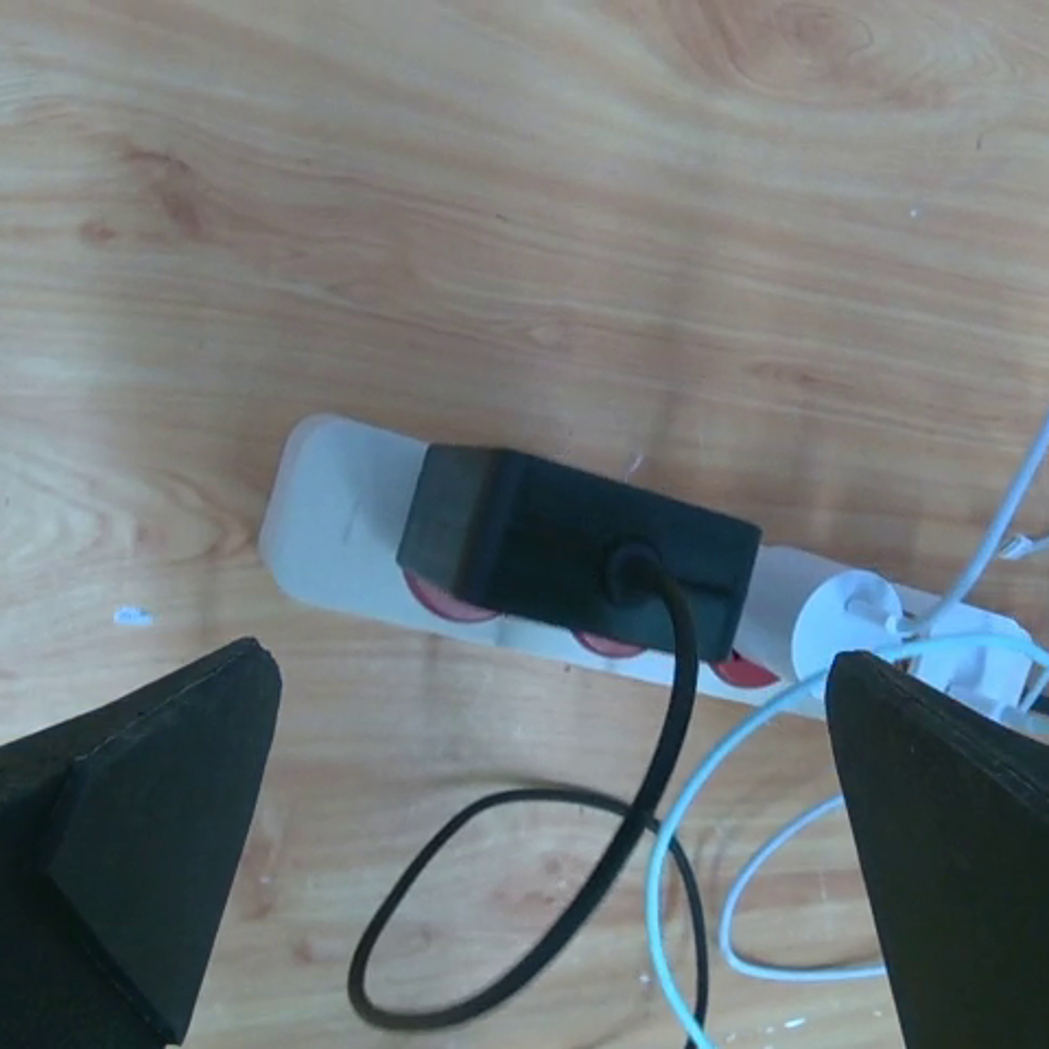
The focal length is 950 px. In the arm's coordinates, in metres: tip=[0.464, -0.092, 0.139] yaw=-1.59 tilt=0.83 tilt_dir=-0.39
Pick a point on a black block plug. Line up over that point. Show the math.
Black block plug: at (575, 547)
Spot straight below the gripper: (497, 615)
Offset right in the picture ≈ 0.015 m
Offset up in the picture ≈ 0.013 m
Picture right, in the arm's axes = (cos(yaw), sin(yaw)) = (cos(-1.59), sin(-1.59)) = (-0.019, -1.000)
Picture up, in the arm's axes = (-sin(yaw), cos(yaw)) = (1.000, -0.019)
Move = offset right * picture right + offset up * picture up = 0.015 * (-0.019, -1.000) + 0.013 * (1.000, -0.019) = (0.013, -0.015) m
New position = tip + move = (0.464, -0.092) + (0.013, -0.015) = (0.477, -0.107) m
Distance to move = sqrt(0.013^2 + (-0.015)^2) = 0.01985 m
Already lined up (within 0.02 m)? 0.01985 < 0.02, so yes
